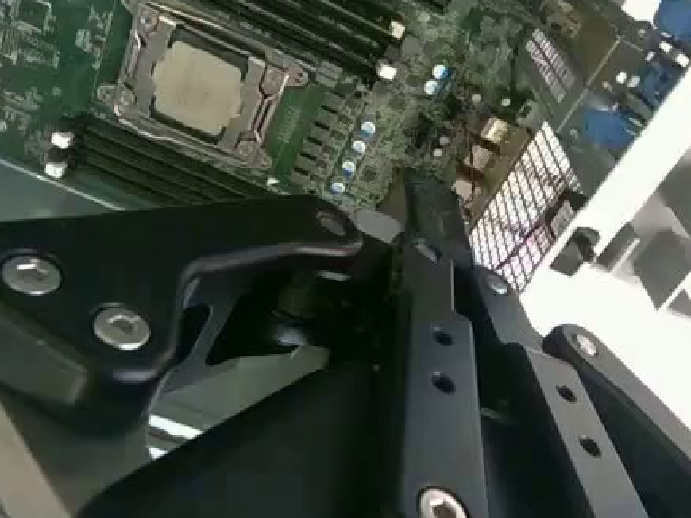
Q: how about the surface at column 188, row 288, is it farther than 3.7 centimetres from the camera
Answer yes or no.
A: yes
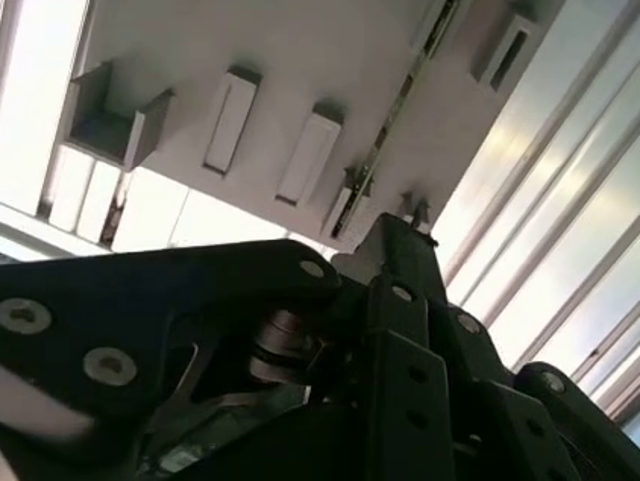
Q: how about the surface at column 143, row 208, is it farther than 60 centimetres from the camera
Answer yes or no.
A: no
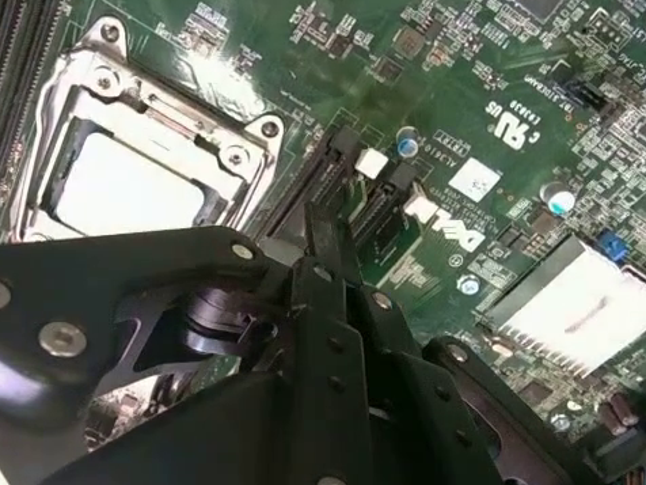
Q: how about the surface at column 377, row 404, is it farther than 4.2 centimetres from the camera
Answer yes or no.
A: yes
